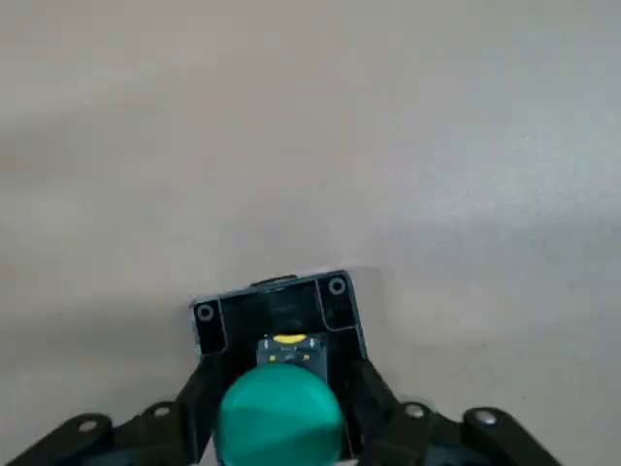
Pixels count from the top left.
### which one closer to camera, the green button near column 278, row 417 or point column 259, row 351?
The green button near column 278, row 417

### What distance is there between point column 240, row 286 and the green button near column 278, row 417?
8.0 centimeters

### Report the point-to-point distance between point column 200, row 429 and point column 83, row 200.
14.2 centimeters

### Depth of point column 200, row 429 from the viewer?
11.7 centimeters

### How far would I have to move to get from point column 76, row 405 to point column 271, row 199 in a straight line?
14.5 centimeters

